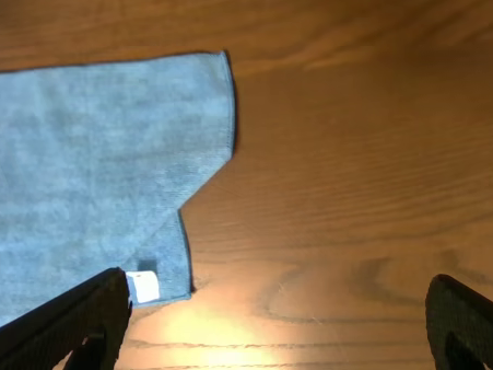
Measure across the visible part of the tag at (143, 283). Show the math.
Real span ≈ 2.8 cm
Edges: (140, 272), (149, 300)
Span in the image = √((149 - 140)² + (300 - 272)²) = 29 px
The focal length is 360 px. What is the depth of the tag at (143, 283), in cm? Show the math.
Depth = focal length · real span / span in the image = 360 · 2.8 / 29 = 34.8 cm
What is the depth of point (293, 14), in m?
0.33
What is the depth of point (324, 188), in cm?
32.3
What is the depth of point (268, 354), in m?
0.32
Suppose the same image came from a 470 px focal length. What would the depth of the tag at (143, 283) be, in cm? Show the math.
Depth = focal length · real span / span in the image = 470 · 2.8 / 29 = 45.4 cm
